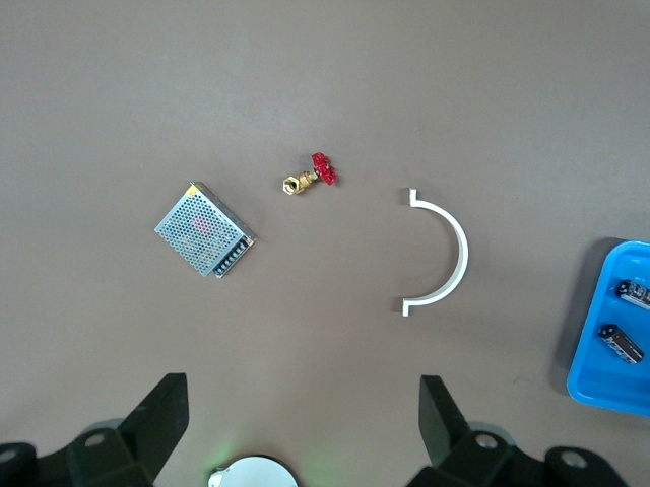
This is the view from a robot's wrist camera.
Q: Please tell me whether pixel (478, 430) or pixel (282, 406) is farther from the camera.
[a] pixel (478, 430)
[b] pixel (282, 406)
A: b
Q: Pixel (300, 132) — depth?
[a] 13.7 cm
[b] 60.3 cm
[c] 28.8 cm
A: b
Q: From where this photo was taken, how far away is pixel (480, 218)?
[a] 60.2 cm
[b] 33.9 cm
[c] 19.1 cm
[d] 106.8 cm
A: a
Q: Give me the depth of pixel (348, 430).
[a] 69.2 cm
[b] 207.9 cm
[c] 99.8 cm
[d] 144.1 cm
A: a
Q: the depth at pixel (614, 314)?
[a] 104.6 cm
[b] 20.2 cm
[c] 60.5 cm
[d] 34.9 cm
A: c
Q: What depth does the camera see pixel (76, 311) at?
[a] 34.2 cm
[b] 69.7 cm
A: b
